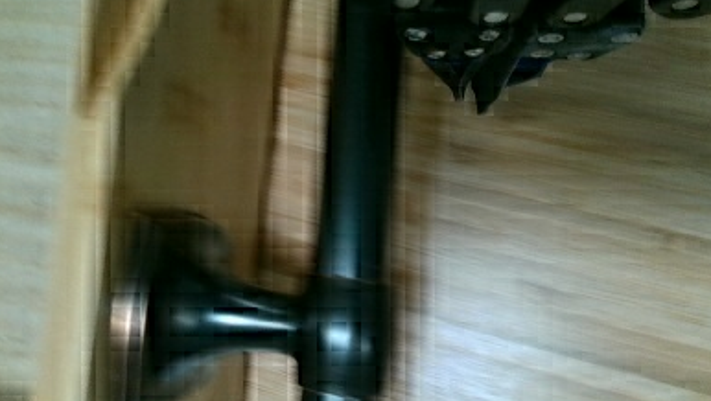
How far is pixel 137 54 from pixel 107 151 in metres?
0.026

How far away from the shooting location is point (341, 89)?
0.492 ft

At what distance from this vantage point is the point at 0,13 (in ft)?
0.800

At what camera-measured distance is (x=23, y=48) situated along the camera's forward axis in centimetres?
24.0

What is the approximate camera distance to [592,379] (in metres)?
0.197

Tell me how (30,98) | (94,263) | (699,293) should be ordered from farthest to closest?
(30,98) → (699,293) → (94,263)

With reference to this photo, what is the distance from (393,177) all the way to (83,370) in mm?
86

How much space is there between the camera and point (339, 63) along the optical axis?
15.1 cm

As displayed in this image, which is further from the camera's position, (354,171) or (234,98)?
(234,98)

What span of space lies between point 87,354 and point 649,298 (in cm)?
17.4

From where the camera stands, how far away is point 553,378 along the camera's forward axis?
19.9cm

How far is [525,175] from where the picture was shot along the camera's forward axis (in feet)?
0.682

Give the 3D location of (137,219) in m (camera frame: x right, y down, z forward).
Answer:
(-0.054, 0.005, 0.141)

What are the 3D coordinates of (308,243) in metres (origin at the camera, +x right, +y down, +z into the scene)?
(-0.018, 0.017, 0.219)

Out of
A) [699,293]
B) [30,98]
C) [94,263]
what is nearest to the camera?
[94,263]

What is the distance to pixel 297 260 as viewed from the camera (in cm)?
21.8

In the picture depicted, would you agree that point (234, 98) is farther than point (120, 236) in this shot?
Yes

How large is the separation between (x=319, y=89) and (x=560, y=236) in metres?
0.107

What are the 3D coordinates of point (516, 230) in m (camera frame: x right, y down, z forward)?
(0.059, 0.011, 0.206)

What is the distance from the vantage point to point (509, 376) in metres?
0.202

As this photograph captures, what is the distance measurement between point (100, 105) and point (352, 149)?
0.199ft

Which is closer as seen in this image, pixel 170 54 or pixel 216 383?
pixel 170 54

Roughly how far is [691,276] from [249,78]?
16.7 cm
